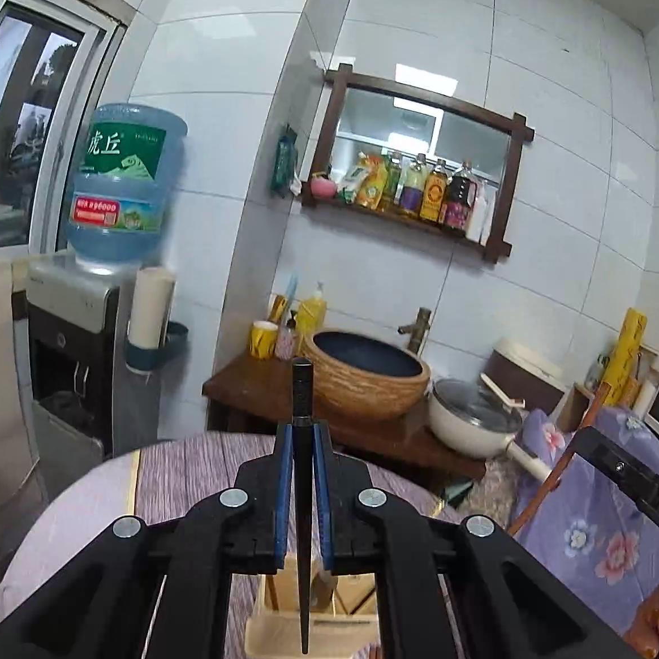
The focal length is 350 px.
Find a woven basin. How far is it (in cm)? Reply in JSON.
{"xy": [369, 378], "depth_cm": 82.0}
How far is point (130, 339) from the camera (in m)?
0.721
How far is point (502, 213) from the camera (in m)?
0.982
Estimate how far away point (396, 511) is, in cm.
6.8
